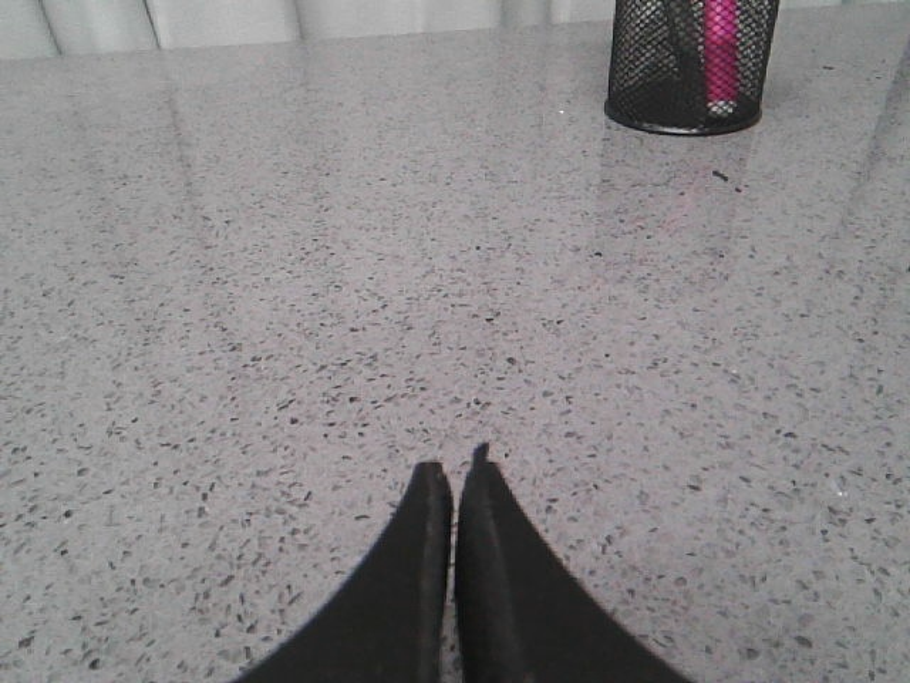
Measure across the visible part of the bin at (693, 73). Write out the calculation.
Physical size ≈ 7.6 cm
Edge pixels: (610, 63), (765, 69)
Size in pixels = √((765 - 610)² + (69 - 63)²) = 155 px
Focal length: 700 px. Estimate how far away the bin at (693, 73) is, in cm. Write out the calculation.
Depth = focal length · physical size / size in pixels = 700 · 7.6 / 155 = 34.3 cm
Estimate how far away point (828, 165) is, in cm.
32.0
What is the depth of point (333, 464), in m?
0.183
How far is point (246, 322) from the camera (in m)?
0.237
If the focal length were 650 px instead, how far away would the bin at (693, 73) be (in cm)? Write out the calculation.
Depth = focal length · physical size / size in pixels = 650 · 7.6 / 155 = 31.9 cm
